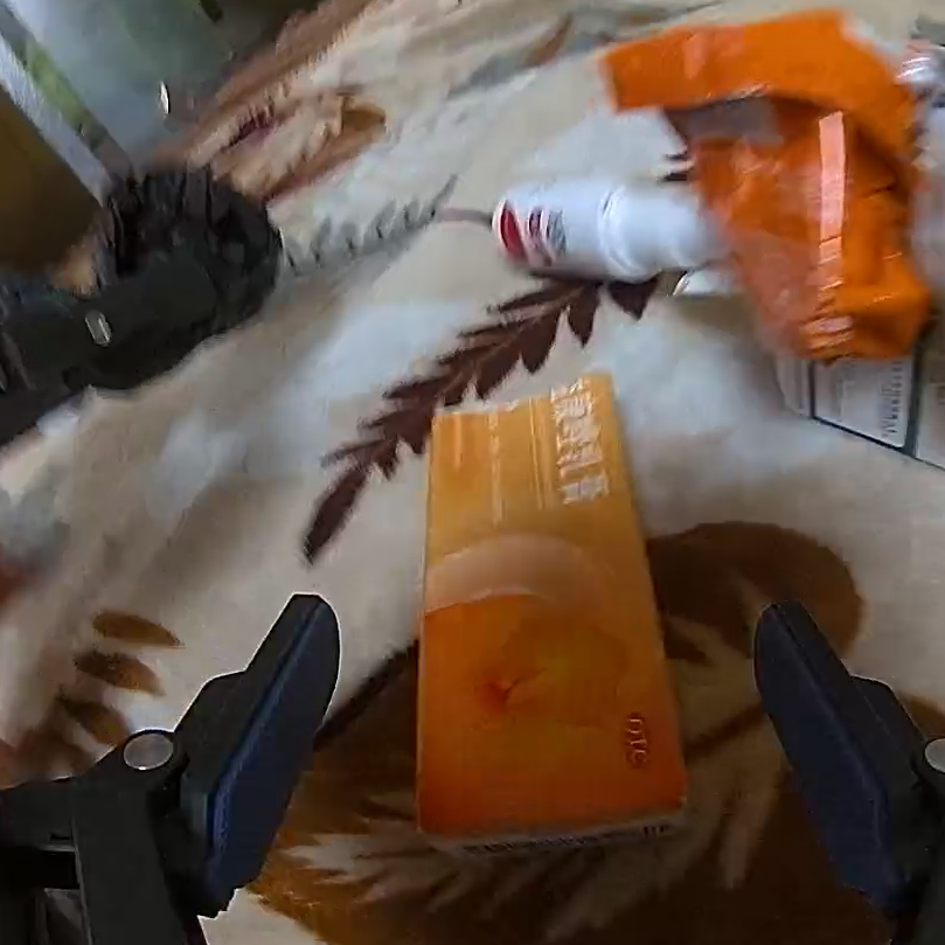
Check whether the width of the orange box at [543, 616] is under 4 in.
yes

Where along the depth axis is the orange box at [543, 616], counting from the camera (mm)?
Maybe 136 mm.

